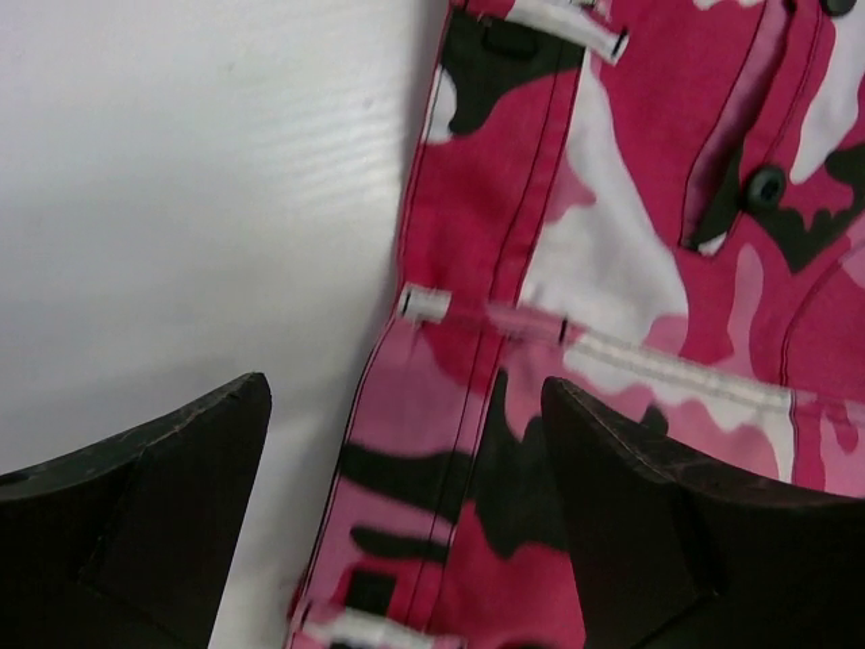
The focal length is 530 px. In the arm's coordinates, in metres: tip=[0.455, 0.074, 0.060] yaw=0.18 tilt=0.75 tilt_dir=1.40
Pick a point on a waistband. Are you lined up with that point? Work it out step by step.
Waistband: pixel (460, 406)
Where the gripper would land, going straight down: (379, 364)
Error right in the picture ≈ 0.027 m
Error up in the picture ≈ -0.015 m
Picture right, in the arm's axes = (cos(yaw), sin(yaw)) = (cos(0.18), sin(0.18)) = (0.984, 0.179)
Picture up, in the arm's axes = (-sin(yaw), cos(yaw)) = (-0.179, 0.984)
Move = error right × picture right + error up × picture up = 0.027 × (0.984, 0.179) + (-0.015) × (-0.179, 0.984) = (0.029, -0.010) m
Target = tip + move = (0.455, 0.074) + (0.029, -0.010) = (0.484, 0.064) m
Length of the move = √(0.029² + (-0.010)²) = 0.031 m
Lined up (within 0.02 m)? 0.031 ≥ 0.02, so no
